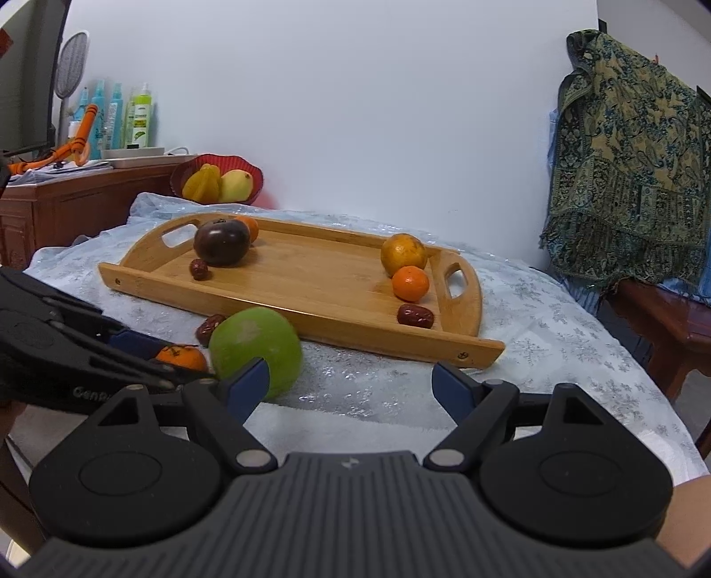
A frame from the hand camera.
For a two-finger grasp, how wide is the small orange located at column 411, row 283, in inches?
1.4 in wide.

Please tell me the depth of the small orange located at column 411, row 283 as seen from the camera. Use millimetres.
I'd estimate 308 mm.

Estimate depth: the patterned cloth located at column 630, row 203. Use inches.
Its depth is about 22.0 in.

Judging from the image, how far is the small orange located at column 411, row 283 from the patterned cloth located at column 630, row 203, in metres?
Best guess: 0.683 m.

